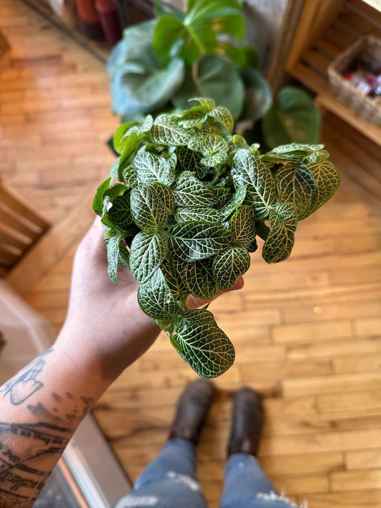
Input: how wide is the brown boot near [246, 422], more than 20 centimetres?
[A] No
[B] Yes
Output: [A] No
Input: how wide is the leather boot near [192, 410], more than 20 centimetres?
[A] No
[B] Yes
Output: [A] No
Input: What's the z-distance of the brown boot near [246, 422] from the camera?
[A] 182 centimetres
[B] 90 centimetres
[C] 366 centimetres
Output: [A] 182 centimetres
